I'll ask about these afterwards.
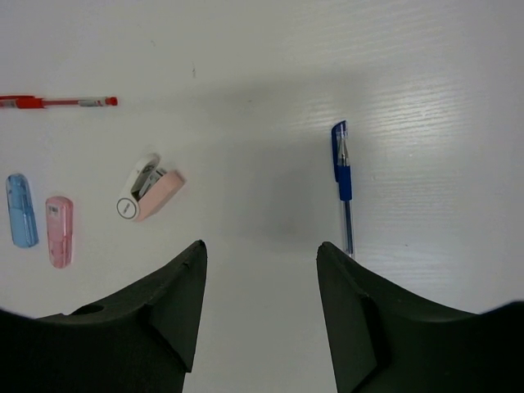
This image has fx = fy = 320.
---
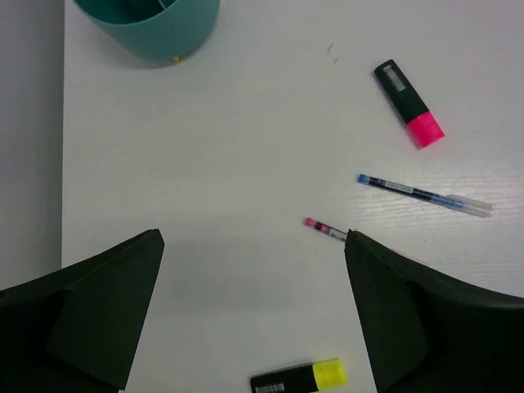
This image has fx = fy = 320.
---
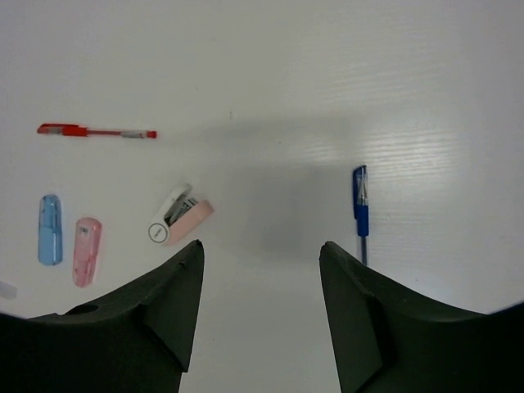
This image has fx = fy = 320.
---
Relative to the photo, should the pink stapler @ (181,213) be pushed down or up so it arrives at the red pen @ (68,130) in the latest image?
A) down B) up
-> B) up
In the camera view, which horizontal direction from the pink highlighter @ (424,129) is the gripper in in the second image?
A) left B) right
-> A) left
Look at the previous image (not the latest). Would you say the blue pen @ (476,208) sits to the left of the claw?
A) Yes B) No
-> B) No
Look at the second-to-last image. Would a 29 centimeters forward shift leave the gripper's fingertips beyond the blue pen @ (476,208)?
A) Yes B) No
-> A) Yes
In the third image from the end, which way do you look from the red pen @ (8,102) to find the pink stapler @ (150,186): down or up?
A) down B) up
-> A) down
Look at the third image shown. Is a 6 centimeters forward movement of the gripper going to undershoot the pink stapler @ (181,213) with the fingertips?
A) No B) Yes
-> B) Yes
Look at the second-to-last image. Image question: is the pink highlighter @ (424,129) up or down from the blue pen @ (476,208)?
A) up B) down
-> A) up
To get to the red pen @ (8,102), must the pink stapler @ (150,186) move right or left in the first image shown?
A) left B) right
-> A) left
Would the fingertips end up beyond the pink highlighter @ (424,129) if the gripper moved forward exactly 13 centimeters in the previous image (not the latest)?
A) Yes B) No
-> B) No
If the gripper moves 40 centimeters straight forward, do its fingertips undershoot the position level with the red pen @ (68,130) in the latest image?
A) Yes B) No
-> B) No
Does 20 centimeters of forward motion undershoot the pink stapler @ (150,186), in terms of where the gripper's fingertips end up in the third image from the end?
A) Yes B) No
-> B) No
